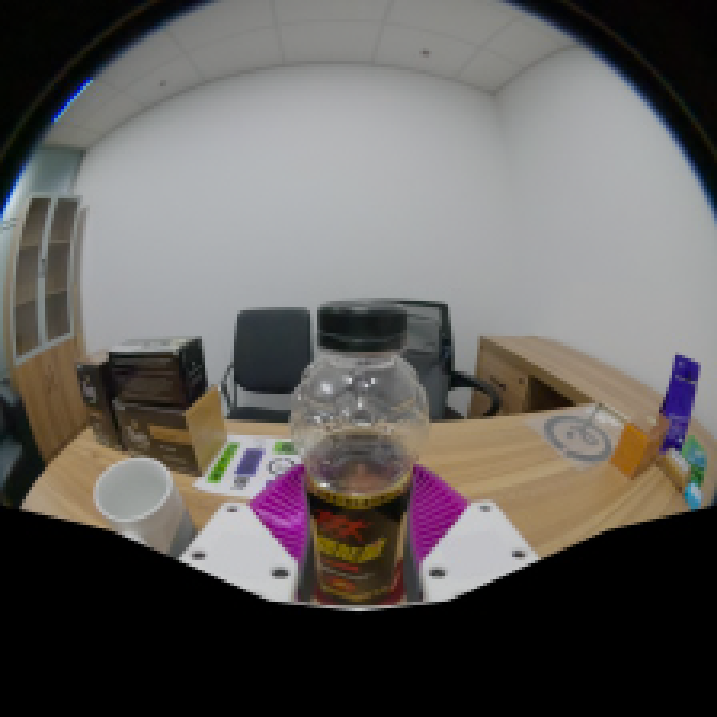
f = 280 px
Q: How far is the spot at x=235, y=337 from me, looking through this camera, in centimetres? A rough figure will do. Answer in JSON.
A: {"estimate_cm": 125}
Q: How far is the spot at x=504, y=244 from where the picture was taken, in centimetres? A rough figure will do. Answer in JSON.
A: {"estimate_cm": 148}
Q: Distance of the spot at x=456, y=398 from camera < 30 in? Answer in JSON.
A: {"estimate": false}
